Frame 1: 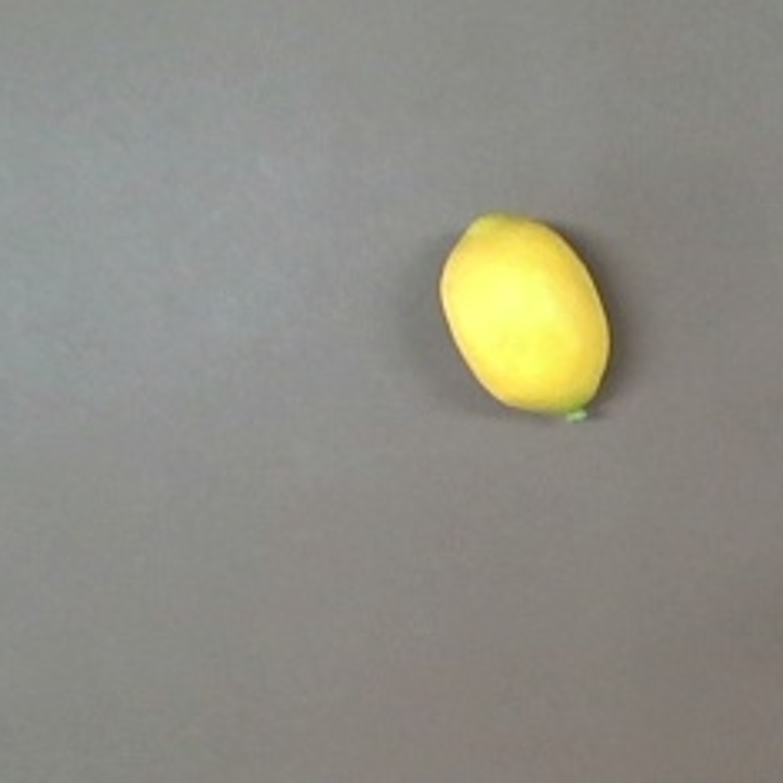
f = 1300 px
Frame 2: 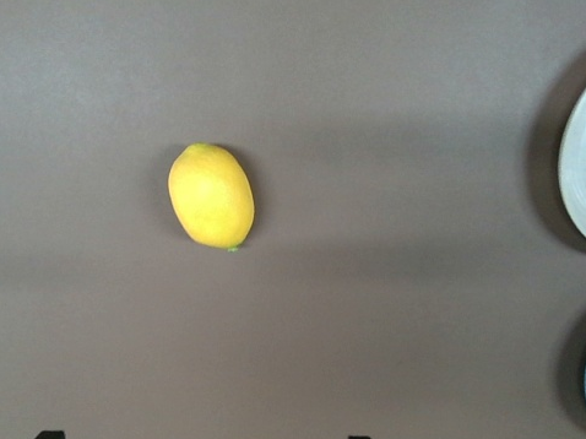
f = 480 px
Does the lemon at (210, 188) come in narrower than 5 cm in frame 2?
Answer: no
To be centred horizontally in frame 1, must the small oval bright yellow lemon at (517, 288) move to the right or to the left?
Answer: left
